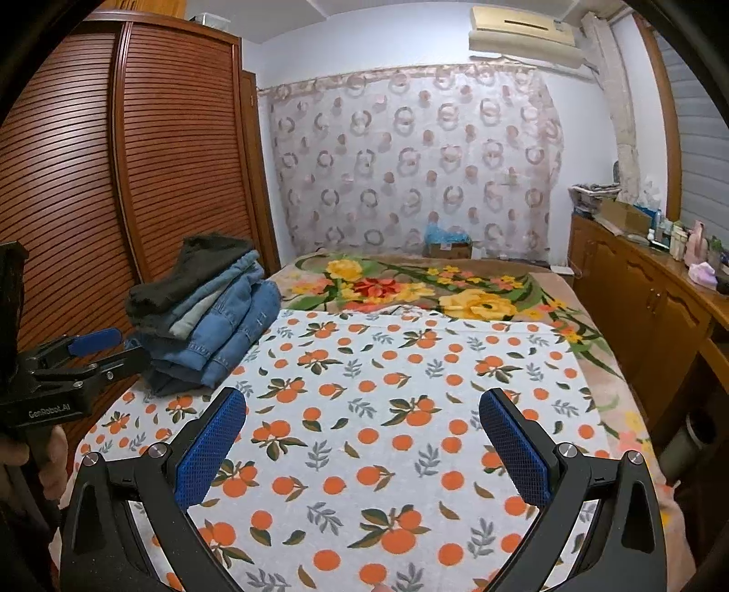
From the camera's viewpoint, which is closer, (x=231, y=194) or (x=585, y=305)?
(x=231, y=194)

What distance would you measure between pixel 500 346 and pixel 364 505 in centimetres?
30.0

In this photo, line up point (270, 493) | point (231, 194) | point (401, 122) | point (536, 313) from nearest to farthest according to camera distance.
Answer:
1. point (270, 493)
2. point (536, 313)
3. point (231, 194)
4. point (401, 122)

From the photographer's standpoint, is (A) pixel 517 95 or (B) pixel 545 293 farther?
(A) pixel 517 95

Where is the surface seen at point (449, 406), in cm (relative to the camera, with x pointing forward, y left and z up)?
(30.8, -10.1, -11.2)

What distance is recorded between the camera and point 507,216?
1744 mm

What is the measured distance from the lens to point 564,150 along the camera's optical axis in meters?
1.362

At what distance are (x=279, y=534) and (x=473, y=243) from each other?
81.96 inches

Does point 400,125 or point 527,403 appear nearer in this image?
point 527,403

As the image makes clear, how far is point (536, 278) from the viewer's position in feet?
3.903

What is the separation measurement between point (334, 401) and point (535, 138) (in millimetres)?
2076

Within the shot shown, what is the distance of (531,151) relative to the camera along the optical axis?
1453mm

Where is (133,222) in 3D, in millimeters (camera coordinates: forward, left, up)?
(706, 803, 310)

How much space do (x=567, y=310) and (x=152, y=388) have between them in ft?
4.263

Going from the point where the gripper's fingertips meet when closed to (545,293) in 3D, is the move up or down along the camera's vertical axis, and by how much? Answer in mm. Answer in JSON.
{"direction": "up", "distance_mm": 112}

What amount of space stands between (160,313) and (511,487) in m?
0.506

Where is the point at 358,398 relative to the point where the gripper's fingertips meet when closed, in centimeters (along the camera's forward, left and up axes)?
(20.9, 0.6, -7.1)

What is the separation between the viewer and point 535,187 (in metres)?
1.562

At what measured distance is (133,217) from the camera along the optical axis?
70.1cm

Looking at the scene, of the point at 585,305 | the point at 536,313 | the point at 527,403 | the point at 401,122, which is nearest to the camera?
the point at 527,403

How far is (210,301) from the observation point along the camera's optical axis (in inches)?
16.98

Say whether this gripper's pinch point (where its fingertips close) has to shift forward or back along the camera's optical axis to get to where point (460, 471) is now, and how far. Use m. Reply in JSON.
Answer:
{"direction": "forward", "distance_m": 0.102}

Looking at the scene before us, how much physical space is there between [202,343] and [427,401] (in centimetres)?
34.6

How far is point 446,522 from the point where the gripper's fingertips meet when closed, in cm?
17.4

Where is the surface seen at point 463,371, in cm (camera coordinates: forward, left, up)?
(35.7, -13.5, -8.1)

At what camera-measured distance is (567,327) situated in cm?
80.9

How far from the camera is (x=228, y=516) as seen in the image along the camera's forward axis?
0.198 metres
